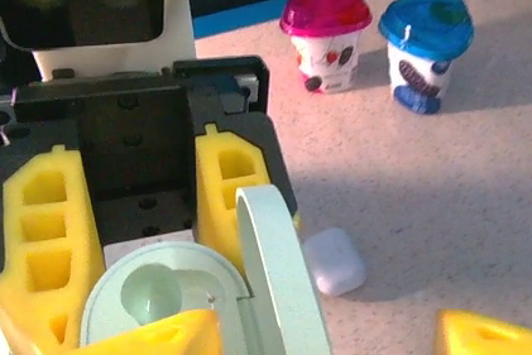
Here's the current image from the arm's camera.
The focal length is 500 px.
### Could you check whether the small white rounded case at pixel (334, 260) is right or left of the gripper in this image?
Right

### Straight-line distance from the fingertips of the gripper to the raised lid at pixel (292, 311): greater than 2 centimetres? (Y/N)
N

### If the small white rounded case at pixel (334, 260) is the reference, is the raised lid at pixel (292, 311) farther from the camera or closer?
Closer

